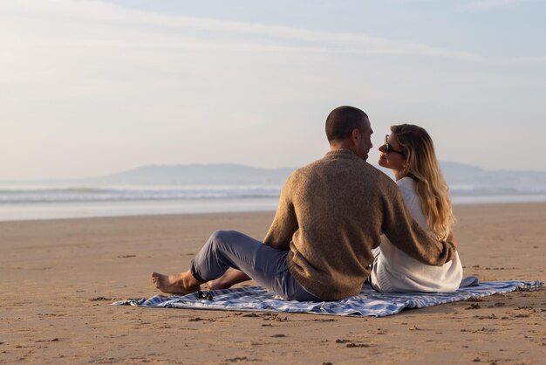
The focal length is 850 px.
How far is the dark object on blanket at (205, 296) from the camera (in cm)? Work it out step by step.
Opposite edges: (195, 294), (212, 295)
Actual span ~ 12.8 cm
Span in the image = sqrt((212 - 195)**2 + (295 - 294)**2) = 17 px
Distance = focal length * actual span / span in the image = 850 * 12.8 / 17 = 640.0 cm
